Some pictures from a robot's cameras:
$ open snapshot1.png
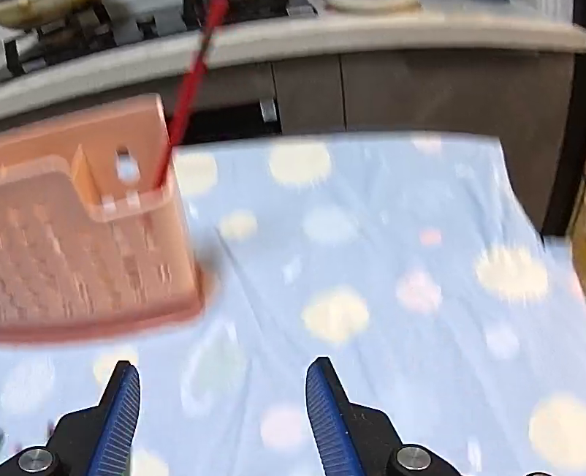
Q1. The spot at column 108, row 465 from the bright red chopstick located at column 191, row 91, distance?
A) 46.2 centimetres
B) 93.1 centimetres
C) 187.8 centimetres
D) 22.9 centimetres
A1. D

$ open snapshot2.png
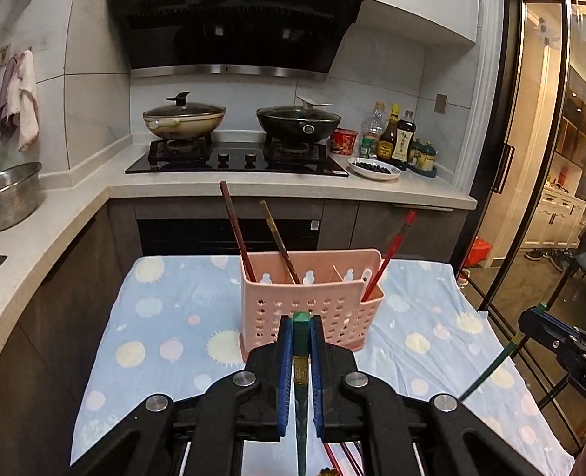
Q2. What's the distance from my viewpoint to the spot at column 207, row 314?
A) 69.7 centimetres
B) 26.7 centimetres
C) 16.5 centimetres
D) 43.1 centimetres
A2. D

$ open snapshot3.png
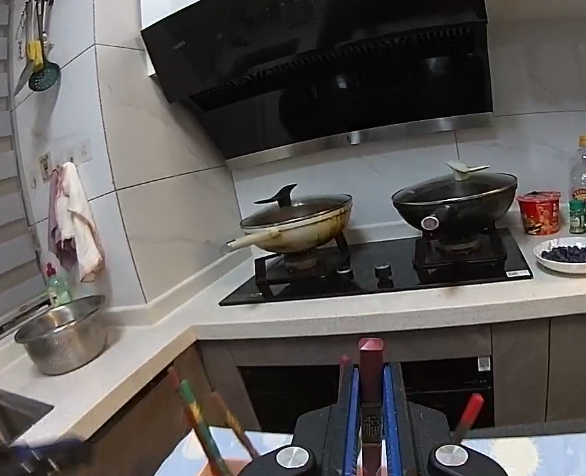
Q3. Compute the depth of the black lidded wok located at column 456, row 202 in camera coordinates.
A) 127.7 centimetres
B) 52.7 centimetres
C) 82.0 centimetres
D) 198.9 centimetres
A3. C

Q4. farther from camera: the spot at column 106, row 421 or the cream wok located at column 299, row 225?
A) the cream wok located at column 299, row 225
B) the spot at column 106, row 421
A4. A

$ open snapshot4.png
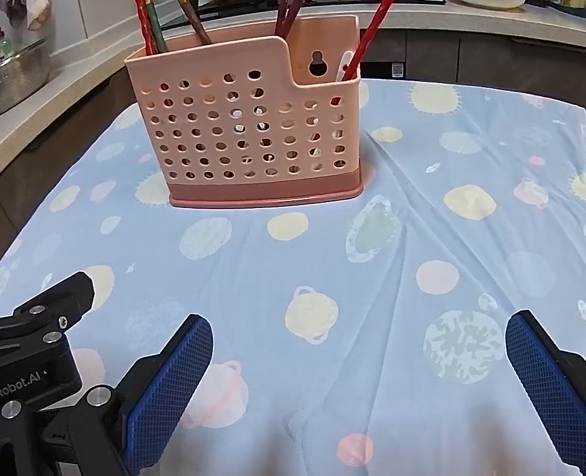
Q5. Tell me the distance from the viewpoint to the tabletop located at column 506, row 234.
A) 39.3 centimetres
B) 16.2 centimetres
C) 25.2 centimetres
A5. C

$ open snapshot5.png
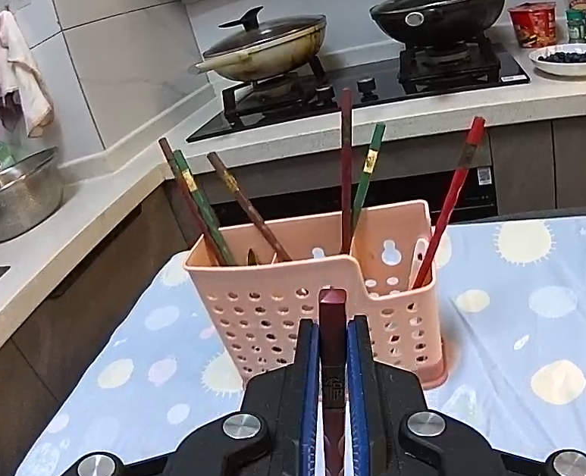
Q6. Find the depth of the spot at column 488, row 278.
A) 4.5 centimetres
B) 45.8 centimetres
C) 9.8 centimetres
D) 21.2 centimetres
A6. B

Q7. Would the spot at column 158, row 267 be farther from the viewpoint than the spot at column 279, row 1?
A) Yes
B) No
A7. B

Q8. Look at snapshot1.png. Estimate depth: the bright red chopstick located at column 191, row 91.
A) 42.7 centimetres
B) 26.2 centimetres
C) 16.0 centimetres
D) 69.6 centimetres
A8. B

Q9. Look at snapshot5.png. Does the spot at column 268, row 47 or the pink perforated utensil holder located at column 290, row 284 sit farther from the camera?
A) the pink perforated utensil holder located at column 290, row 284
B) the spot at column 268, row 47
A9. B

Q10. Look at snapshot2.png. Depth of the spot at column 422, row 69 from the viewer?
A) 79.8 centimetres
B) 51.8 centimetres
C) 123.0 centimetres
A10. C

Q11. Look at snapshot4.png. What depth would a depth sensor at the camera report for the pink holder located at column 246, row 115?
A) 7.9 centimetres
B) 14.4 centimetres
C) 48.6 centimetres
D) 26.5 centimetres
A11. D

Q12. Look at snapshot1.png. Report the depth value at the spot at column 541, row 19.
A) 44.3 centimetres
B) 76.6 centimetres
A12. B

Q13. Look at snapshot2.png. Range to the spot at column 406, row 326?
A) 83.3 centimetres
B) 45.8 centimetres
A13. B

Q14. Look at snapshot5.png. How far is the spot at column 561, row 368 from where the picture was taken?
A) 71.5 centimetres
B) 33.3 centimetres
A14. B

